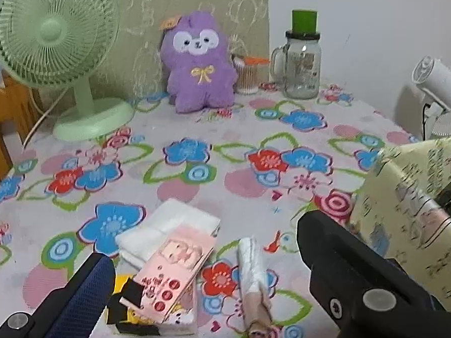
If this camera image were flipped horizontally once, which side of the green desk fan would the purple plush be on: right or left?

left

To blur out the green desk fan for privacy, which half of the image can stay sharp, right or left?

right

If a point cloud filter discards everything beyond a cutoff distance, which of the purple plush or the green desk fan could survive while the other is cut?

the green desk fan

